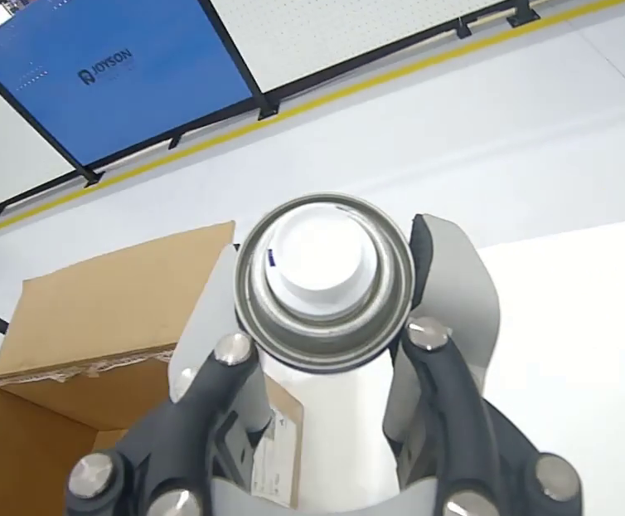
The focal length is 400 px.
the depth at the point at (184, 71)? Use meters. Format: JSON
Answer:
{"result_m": 2.30}
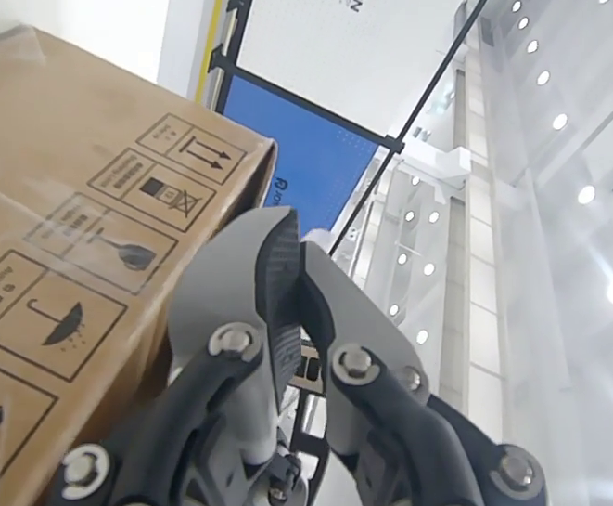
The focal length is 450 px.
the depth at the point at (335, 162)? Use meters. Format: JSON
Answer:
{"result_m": 2.66}
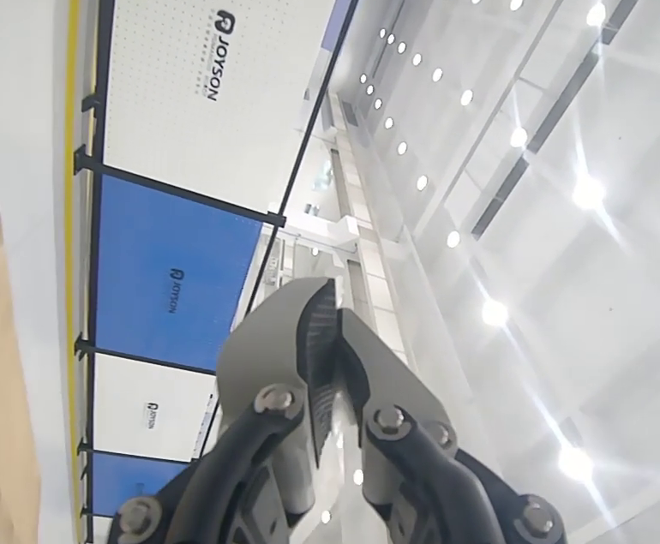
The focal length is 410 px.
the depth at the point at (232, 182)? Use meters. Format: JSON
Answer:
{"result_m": 2.40}
